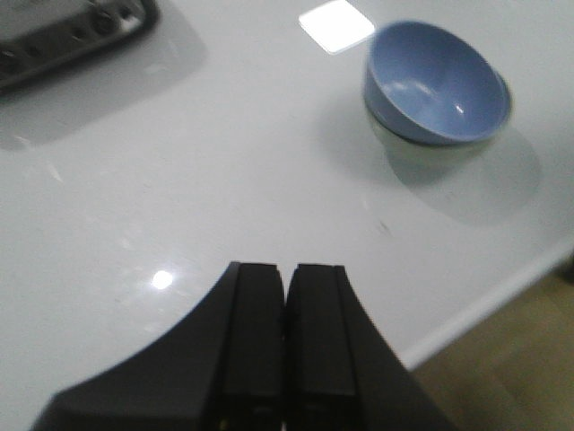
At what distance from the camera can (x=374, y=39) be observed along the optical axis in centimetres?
40.1

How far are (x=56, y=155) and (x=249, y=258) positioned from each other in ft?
0.84

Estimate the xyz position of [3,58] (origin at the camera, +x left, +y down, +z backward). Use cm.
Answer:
(32.2, -15.4, -50.0)

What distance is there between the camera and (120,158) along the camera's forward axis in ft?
1.56

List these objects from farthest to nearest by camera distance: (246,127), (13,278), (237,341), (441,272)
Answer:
1. (246,127)
2. (13,278)
3. (441,272)
4. (237,341)

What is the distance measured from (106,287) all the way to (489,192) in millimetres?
355

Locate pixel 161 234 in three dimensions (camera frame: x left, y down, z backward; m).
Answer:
(0.118, 0.037, -0.414)

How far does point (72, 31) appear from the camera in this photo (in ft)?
1.71

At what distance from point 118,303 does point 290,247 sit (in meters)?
0.15

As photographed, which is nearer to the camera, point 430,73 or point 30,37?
point 430,73

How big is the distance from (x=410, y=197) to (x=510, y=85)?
0.19 meters

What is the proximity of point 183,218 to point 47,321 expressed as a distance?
0.463 ft

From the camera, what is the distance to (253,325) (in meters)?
0.09

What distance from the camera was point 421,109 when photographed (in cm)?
44.9

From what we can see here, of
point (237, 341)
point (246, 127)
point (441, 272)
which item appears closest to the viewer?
point (237, 341)

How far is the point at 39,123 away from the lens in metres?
0.52

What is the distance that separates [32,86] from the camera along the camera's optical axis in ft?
1.81

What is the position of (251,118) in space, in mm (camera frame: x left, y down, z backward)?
(40, -85, -491)

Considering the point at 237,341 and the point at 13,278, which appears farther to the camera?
the point at 13,278

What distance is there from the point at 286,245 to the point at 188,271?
89mm

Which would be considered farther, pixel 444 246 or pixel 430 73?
pixel 430 73

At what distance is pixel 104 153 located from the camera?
0.48 meters

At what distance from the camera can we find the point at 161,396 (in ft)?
0.21
